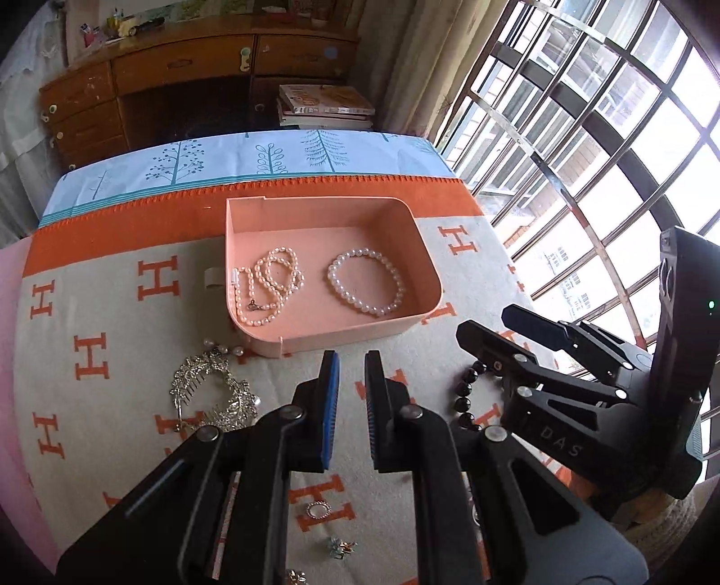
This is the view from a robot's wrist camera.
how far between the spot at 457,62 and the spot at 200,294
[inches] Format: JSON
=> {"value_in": 25}
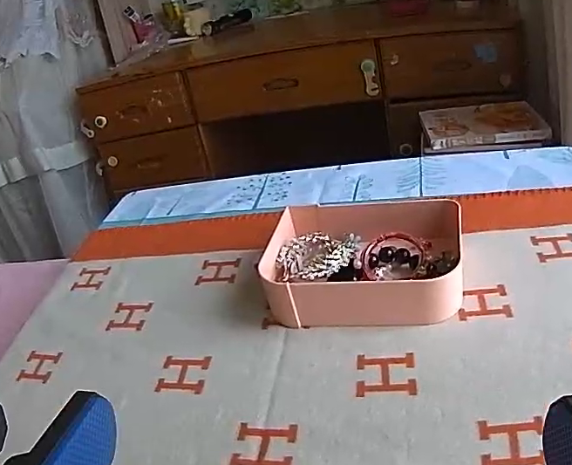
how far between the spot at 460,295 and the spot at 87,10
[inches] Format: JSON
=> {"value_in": 61}
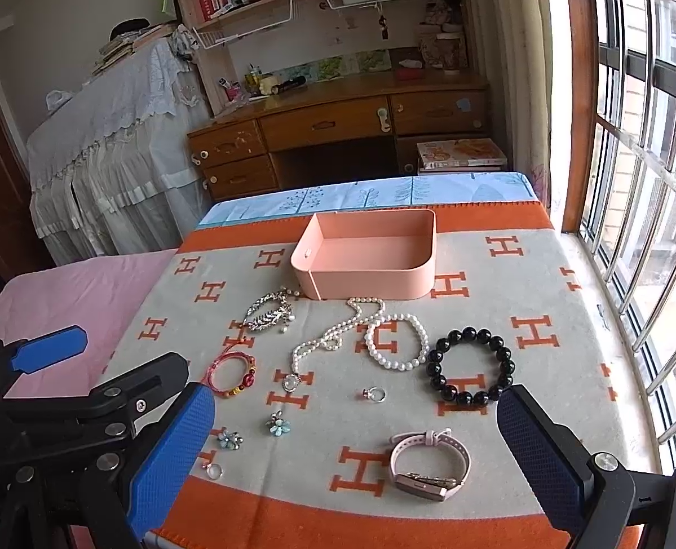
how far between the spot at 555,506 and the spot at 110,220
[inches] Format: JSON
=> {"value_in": 75}
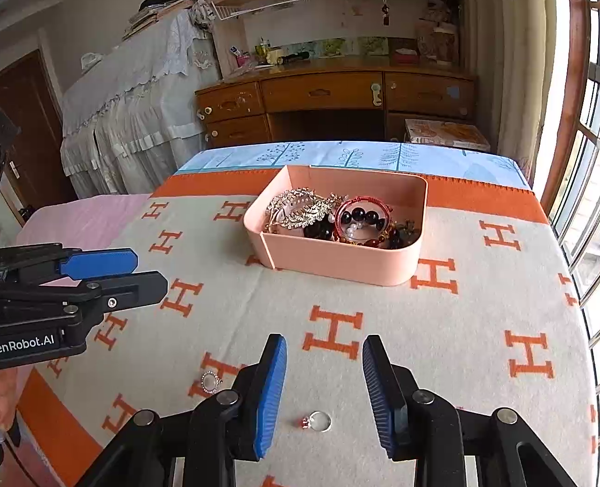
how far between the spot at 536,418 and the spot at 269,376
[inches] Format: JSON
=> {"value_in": 8}
